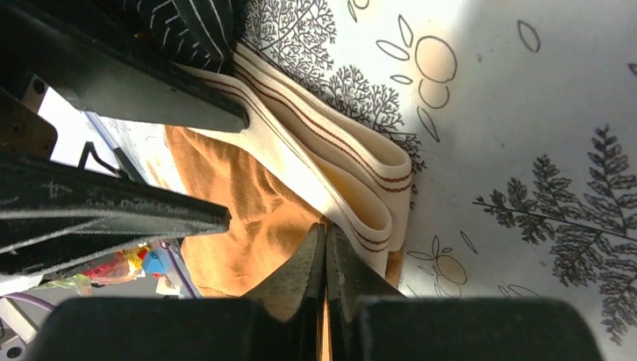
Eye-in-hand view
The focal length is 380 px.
Depth estimate for the surface at (464, 184), please. Use a full sentence. The camera's distance to the surface at (464, 184) comes out to 9.1 centimeters.
Depth estimate for the surface at (447, 12), please. Use a full sentence. The camera's distance to the surface at (447, 12) comes out to 7.5 centimeters.
Depth estimate for the surface at (215, 196), please. Use a full sentence. The camera's distance to the surface at (215, 196) comes out to 19.7 centimeters.
Depth estimate for the surface at (220, 87), please. Use a full sentence. The camera's distance to the surface at (220, 87) comes out to 14.5 centimeters.
Depth estimate for the surface at (432, 254), please. Use a full sentence. The camera's distance to the surface at (432, 254) comes out to 11.2 centimeters.
Depth estimate for the surface at (135, 7), please. Use a full sentence. The camera's distance to the surface at (135, 7) comes out to 12.6 centimeters.
